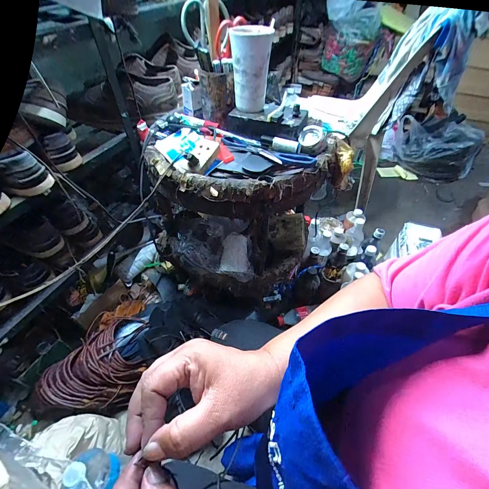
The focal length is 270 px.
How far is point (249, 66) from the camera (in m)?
0.516
